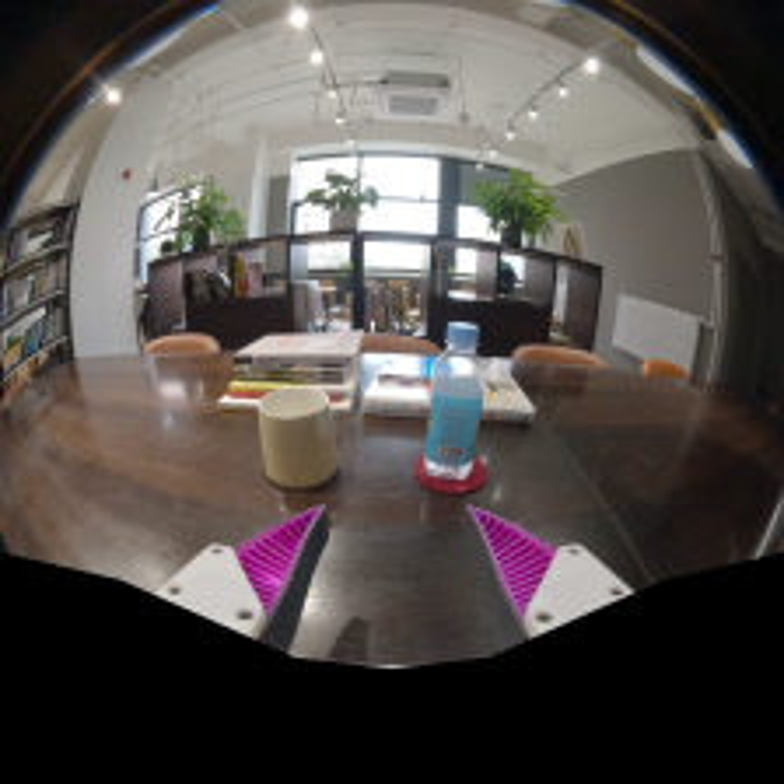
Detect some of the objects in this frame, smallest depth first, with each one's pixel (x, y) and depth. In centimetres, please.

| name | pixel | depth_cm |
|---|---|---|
| beige mug | [295, 425] | 28.7 |
| blue water bottle | [456, 379] | 29.5 |
| red coaster | [477, 477] | 33.7 |
| book | [225, 404] | 47.4 |
| book | [250, 372] | 51.6 |
| book | [404, 386] | 53.0 |
| book | [341, 348] | 56.7 |
| orange chair | [537, 351] | 89.0 |
| orange chair | [180, 341] | 89.4 |
| orange chair | [372, 341] | 91.3 |
| green potted plant | [204, 215] | 137.6 |
| green potted plant | [523, 204] | 139.2 |
| green potted plant | [341, 197] | 158.0 |

